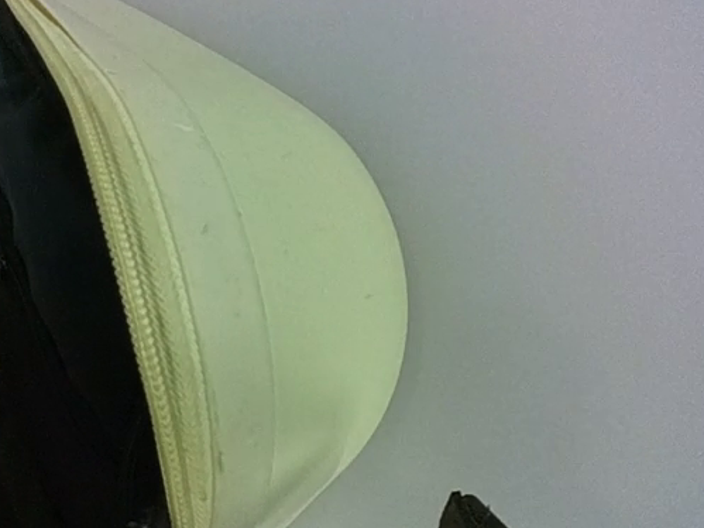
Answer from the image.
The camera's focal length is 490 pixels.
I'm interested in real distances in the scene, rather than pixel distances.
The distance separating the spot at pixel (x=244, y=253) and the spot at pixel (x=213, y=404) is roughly 0.033 metres.
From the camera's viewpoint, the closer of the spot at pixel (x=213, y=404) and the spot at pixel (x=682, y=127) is the spot at pixel (x=213, y=404).
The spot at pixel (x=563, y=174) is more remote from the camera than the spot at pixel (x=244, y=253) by 0.037 metres.
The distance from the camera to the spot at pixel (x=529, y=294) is 0.152 metres.
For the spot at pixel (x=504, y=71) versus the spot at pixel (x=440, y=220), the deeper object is the spot at pixel (x=440, y=220).
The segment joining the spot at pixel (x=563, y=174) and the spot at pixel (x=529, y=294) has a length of 0.040 metres.
